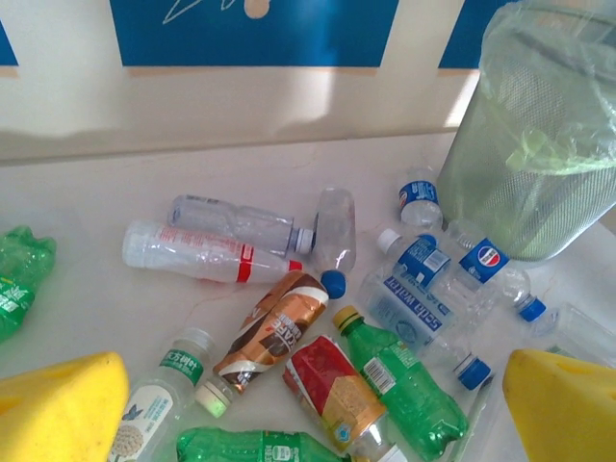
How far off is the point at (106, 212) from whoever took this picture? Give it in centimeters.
about 51.0 centimeters
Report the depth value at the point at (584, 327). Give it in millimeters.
about 485 millimeters
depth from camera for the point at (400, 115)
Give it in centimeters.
about 75.8 centimeters
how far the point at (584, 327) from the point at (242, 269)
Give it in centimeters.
about 44.4 centimeters
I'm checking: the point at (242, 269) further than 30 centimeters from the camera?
yes
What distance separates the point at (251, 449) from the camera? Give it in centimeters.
about 29.2 centimeters
